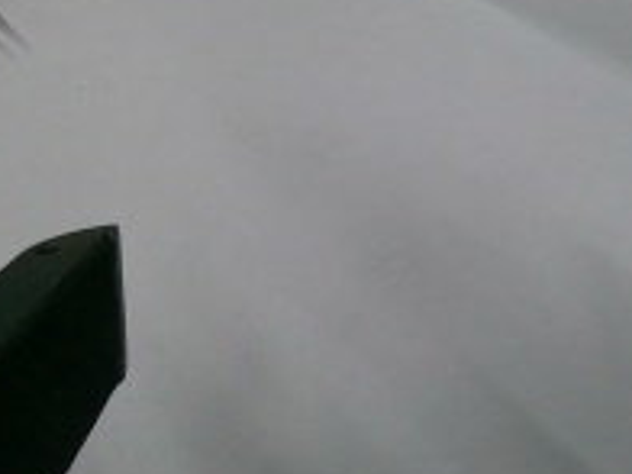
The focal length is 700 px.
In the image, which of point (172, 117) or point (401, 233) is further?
point (172, 117)

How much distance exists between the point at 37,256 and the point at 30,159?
0.100m

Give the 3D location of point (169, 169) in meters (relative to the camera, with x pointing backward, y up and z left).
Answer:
(-0.167, 0.016, 0.035)

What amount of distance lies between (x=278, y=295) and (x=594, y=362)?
2.44 inches

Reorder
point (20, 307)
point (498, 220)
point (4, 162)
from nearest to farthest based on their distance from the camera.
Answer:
point (20, 307) → point (498, 220) → point (4, 162)

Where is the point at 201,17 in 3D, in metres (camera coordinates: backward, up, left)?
(-0.201, 0.063, 0.033)

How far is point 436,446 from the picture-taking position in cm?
12.3

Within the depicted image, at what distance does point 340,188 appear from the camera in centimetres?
15.9

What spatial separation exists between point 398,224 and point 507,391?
0.043 meters

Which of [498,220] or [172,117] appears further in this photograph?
[172,117]

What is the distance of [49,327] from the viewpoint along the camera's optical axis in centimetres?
7.3

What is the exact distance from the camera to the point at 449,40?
185 millimetres

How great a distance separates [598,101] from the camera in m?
0.168

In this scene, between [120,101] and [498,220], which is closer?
[498,220]

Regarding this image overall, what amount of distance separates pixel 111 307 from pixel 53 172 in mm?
93

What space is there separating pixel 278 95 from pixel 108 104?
0.147 feet

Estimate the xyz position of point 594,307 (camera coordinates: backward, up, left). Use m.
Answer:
(-0.136, -0.014, -0.054)

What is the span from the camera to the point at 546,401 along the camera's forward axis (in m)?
0.126

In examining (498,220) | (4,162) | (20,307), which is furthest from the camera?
(4,162)

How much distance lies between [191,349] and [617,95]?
117mm

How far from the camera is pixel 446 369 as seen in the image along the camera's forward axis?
13.1 cm

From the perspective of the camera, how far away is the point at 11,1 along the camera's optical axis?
214 millimetres

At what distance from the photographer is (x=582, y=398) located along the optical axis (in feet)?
0.413
